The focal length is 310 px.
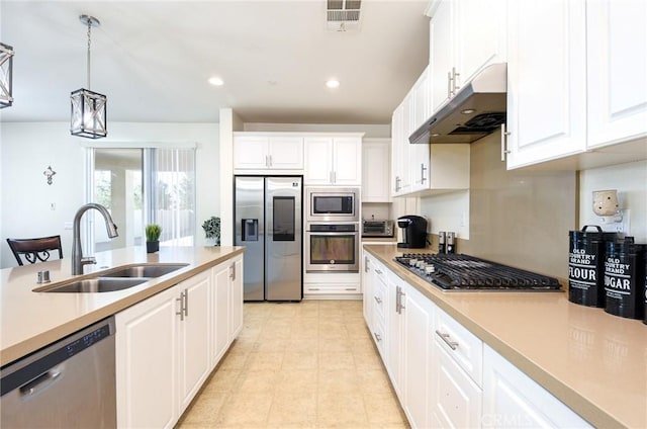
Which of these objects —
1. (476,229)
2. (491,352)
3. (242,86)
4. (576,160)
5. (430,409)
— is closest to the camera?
(491,352)

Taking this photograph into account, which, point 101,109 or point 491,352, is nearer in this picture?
point 491,352

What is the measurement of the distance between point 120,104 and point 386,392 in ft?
15.0

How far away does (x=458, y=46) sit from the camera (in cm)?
161

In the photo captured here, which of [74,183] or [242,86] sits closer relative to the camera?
[242,86]

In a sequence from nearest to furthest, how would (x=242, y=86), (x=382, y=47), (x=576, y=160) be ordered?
(x=576, y=160) < (x=382, y=47) < (x=242, y=86)

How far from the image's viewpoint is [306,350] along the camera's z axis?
273cm

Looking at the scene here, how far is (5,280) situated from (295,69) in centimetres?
262

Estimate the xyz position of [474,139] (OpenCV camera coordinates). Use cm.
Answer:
(104, -52, 212)

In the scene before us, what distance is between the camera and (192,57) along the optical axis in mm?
2785

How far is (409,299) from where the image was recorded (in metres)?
1.60

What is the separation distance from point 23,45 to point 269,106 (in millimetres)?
2346

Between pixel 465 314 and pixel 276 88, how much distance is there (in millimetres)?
3195

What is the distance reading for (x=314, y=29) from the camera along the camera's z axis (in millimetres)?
2344

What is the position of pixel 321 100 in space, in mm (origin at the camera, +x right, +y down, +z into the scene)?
(-19, -1425, 3859)

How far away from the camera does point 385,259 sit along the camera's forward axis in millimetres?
2230

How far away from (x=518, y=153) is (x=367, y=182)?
10.8 feet

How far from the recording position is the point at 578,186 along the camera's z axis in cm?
126

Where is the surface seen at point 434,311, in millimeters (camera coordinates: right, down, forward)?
(456, 398, 1270)

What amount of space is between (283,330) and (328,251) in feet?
4.39

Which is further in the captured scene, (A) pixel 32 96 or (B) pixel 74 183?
(B) pixel 74 183

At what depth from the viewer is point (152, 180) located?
4906mm

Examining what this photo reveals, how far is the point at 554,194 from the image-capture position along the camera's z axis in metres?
1.38
